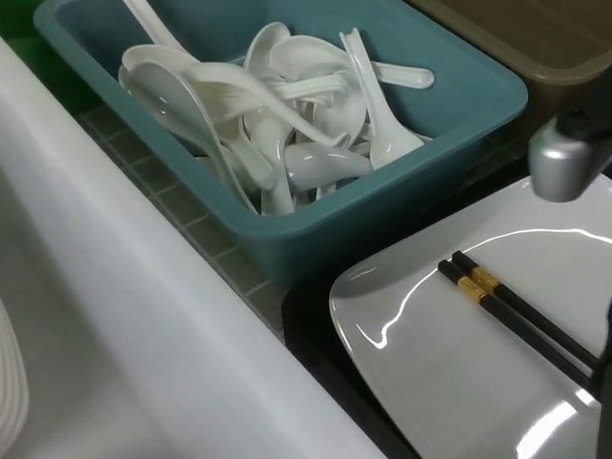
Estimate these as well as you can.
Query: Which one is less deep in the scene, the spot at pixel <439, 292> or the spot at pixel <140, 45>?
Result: the spot at pixel <439, 292>
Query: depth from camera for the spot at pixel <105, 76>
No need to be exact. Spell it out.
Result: five hundred ten millimetres
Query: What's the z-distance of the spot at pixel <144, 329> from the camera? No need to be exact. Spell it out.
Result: three hundred sixty-one millimetres
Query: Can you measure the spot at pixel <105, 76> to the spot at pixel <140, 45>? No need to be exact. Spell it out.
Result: seventy-nine millimetres
